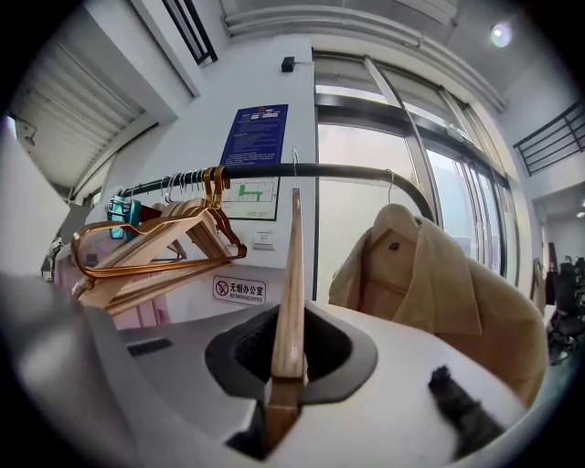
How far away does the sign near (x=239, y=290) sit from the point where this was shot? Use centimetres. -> 54.2 centimetres or so.
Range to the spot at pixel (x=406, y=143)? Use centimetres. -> It's about 102.7 centimetres away.
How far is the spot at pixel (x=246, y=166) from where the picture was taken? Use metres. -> Its depth is about 0.244 metres.
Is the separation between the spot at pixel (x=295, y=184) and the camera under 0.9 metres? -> Yes
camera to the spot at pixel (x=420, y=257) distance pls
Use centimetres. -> It's roughly 13.0 centimetres from the lens.
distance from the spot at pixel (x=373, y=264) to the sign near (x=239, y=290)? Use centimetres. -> Close to 51.7 centimetres.
